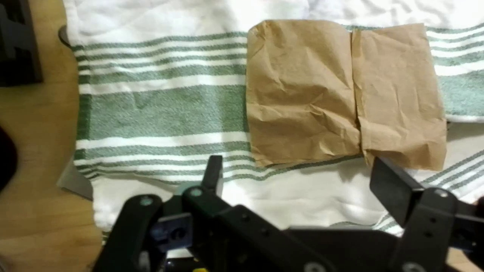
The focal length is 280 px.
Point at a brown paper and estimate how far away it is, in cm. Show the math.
Position in the image: (399, 102)
Edge pixels: (390, 27), (407, 167)
Size in pixels = √((407 - 390)² + (167 - 27)²) = 141 px
True size ≈ 15.7 cm
Depth = focal length × true size / size in pixels = 280 × 15.7 / 141 = 31.2 cm
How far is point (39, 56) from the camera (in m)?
0.326
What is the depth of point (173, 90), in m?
0.324
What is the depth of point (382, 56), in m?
0.306
